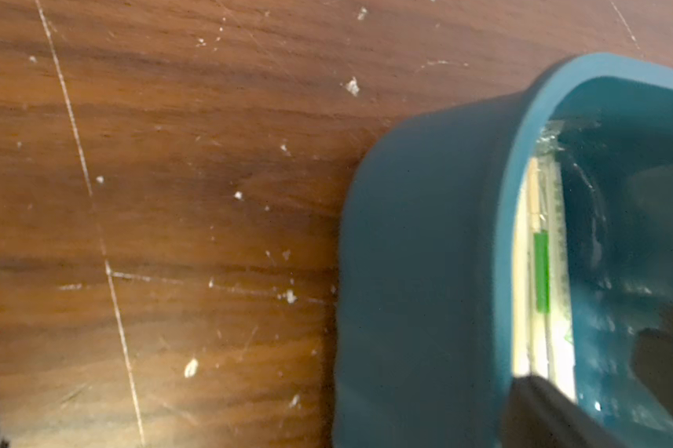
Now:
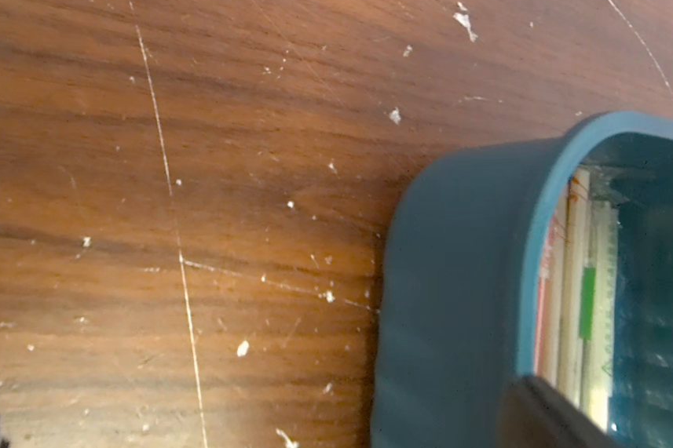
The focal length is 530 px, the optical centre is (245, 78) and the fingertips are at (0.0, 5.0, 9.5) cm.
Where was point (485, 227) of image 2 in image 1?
[450, 198]
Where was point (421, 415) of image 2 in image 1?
[385, 422]
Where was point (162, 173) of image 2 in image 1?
[79, 170]
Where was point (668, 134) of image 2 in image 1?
[644, 77]
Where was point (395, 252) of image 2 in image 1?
[348, 238]
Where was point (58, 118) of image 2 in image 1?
out of view
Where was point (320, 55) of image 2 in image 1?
[263, 22]
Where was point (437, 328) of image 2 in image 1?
[401, 319]
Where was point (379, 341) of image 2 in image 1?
[338, 342]
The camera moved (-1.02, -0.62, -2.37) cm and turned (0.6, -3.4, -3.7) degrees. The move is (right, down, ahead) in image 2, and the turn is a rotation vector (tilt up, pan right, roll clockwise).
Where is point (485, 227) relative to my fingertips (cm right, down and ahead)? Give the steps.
In image 1: (450, 198)
Lens distortion: small
Corrected for the turn = (450, 198) rotated by (-0.6, 3.4, 3.7) degrees = (479, 221)
Shift in x = 479 − 485 = -6 px, too small to triangulate
Estimated depth ≈ 14.6 cm
Right of the camera ≈ 6.6 cm
Down from the camera ≈ 3.8 cm
Offset = (right, down, depth) − fingertips = (6.6, 3.8, 14.6) − (0.0, 5.0, 9.5) = (6.6, -1.2, 5.1) cm
Between the fingers? no
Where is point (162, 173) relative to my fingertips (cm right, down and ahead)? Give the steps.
In image 1: (79, 170)
Lens distortion: small
Corrected for the turn = (79, 170) rotated by (-0.6, 3.4, 3.7) degrees = (107, 164)
Shift in x = 107 − 162 = -55 px
Pixels from centre = 107 − 245 = -138 px
Depth = (focal length × move right − pixels from centre × move ahead) ÷ shift = (530 × (-1.02) − (-138) × (-2.37)) ÷ (-55) = (-540.6 − 327.06) ÷ (-55) = -867.66 ÷ (-55) = 15.8 cm
Right of the camera ≈ -2.4 cm
Down from the camera ≈ 2.6 cm
Offset = (right, down, depth) − fingertips = (-2.4, 2.6, 15.8) − (0.0, 5.0, 9.5) = (-2.4, -2.4, 6.3) cm
Between the fingers? no
